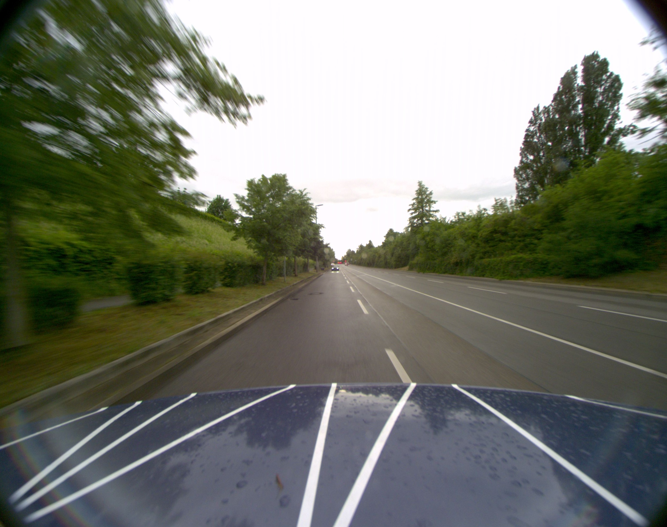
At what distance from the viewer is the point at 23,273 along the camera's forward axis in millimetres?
6045

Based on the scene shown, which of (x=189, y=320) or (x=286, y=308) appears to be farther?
(x=286, y=308)

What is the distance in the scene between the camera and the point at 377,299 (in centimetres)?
1104

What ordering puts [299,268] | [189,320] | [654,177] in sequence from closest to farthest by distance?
1. [189,320]
2. [654,177]
3. [299,268]

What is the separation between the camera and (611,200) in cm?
1258

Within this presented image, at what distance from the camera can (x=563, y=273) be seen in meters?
11.8

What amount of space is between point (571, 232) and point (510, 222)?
432cm

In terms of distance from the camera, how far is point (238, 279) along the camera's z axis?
10.5m

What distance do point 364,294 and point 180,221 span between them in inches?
394

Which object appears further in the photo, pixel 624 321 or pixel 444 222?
pixel 444 222

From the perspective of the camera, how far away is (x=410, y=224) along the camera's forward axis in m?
41.7

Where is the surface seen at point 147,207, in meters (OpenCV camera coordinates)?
(-3.19, -1.00, 3.98)

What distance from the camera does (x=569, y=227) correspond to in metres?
11.8

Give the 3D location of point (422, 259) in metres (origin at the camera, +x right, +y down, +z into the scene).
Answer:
(12.03, -0.88, 32.03)

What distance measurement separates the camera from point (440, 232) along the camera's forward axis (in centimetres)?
2842

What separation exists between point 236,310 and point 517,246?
18.5 meters

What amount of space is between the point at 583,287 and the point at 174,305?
16997mm

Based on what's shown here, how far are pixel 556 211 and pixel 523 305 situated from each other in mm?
9864

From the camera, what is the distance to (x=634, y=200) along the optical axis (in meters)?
11.1

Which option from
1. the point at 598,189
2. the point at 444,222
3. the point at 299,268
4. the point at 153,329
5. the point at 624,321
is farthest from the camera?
the point at 444,222

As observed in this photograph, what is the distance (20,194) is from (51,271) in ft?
22.6

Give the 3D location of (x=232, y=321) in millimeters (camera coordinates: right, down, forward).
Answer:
(-2793, 1503, 6402)

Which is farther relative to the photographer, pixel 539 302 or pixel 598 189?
pixel 598 189
